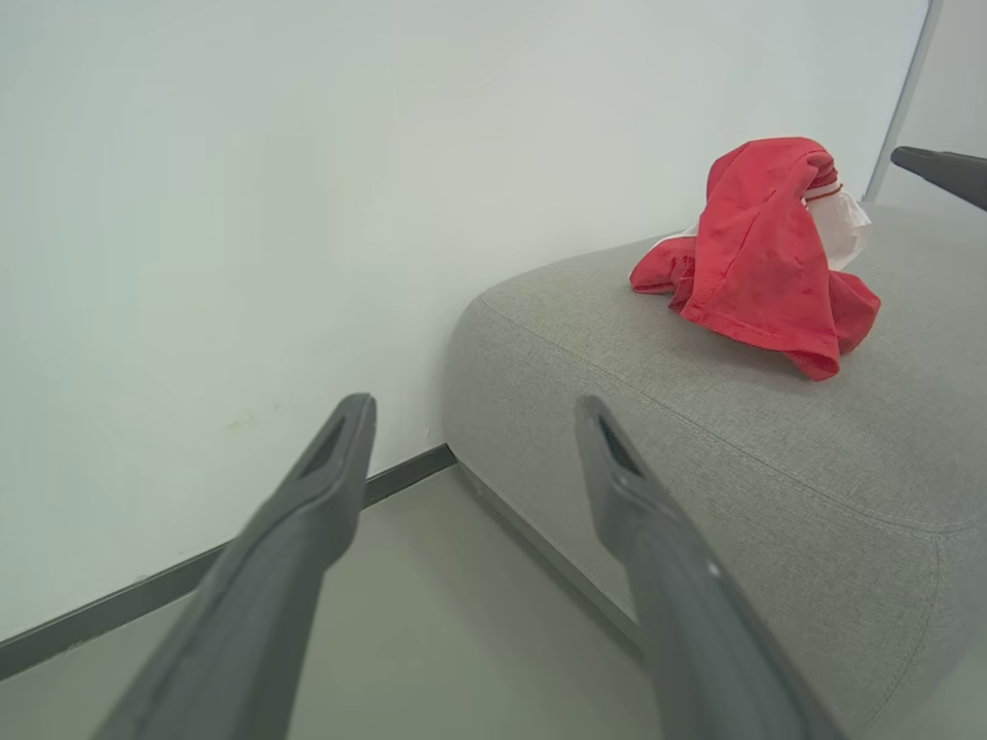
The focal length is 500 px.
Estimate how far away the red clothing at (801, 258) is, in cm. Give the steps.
Actual size ≈ 17.0 cm
Endpoints: (706, 206), (880, 302)
Size in pixels = √((880 - 706)² + (302 - 206)²) = 199 px
Distance = focal length × actual size / size in pixels = 500 × 17.0 / 199 = 42.7 cm
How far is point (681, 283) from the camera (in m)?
0.498
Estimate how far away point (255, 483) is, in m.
0.651
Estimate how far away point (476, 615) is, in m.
0.629
